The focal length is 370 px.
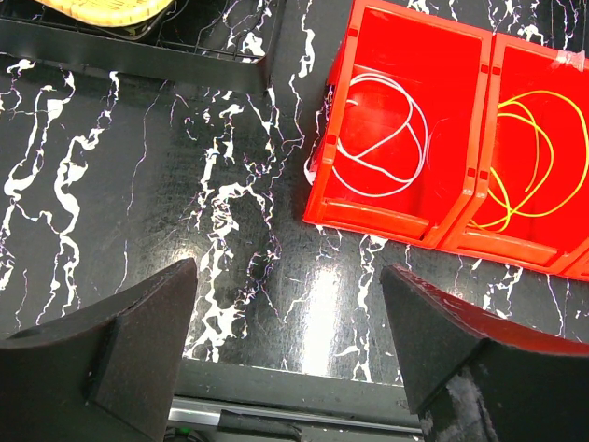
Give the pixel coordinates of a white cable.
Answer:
[383,143]

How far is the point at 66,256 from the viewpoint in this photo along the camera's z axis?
0.31m

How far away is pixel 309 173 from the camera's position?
344 mm

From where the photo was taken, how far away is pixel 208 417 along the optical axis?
0.31 metres

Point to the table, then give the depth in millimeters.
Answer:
(137, 184), 324 millimeters

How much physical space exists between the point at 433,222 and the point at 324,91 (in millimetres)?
165

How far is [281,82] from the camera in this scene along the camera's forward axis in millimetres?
353

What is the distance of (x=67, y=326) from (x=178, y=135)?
0.28 meters

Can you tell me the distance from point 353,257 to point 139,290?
25.5 centimetres

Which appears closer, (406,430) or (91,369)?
(91,369)

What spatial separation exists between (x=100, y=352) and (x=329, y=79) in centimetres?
31.9

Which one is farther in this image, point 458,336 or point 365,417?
point 365,417

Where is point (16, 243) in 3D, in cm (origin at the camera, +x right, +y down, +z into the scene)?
(-23.6, 1.9, 30.6)

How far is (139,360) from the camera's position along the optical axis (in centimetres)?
9.1

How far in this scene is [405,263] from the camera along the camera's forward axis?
34.4 cm

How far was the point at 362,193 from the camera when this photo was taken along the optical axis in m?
0.34

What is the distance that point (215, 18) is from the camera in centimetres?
35.3

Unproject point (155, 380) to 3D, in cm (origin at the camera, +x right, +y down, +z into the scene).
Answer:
(-3.9, 4.5, 10.2)

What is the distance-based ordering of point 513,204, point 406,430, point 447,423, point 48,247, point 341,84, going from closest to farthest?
point 447,423 < point 341,84 < point 48,247 < point 406,430 < point 513,204
